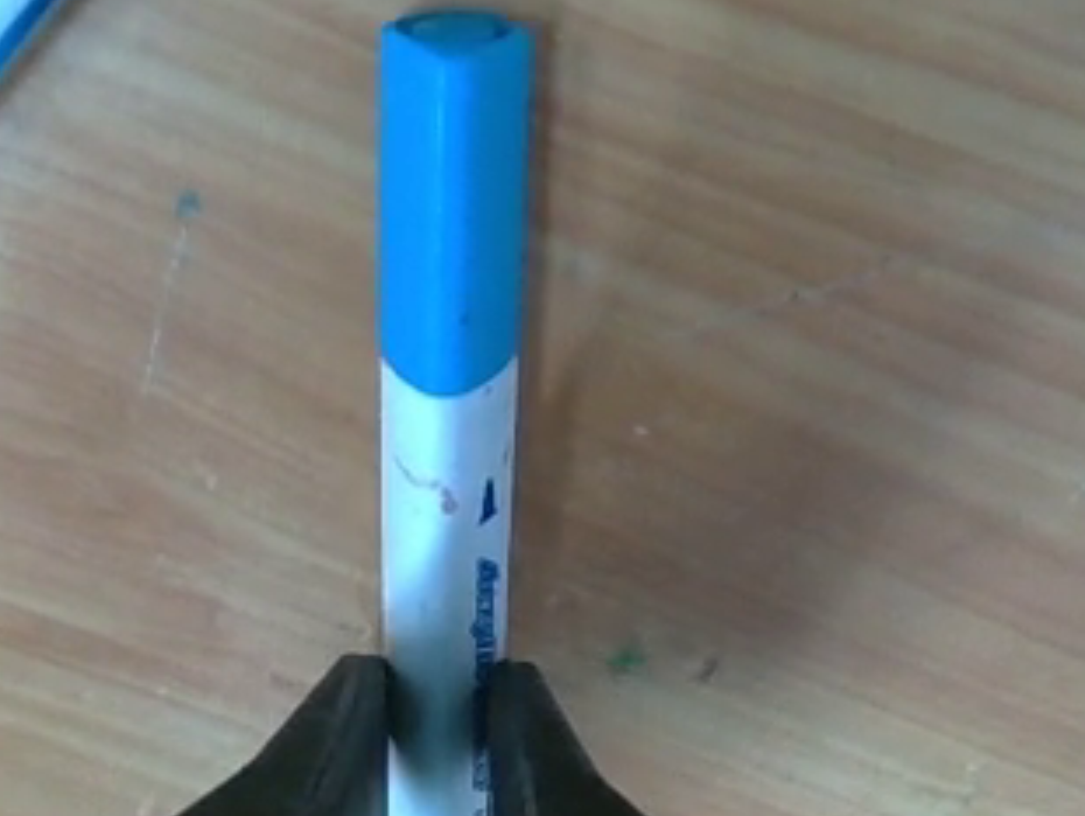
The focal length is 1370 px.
- From the image, estimate how long the light-blue cap located at x=456, y=68 really is. Report lengths in cm. Reply in plain English.
- 3.1 cm end to end.
